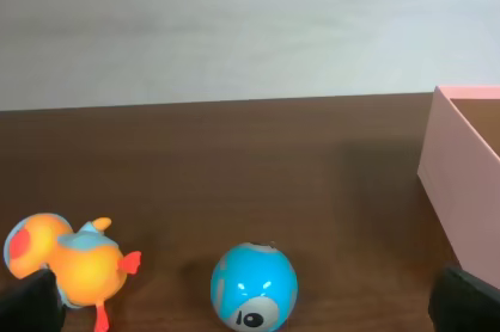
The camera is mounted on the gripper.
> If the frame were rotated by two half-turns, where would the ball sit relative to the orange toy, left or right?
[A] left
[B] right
B
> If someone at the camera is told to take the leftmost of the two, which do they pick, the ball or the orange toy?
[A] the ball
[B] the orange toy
B
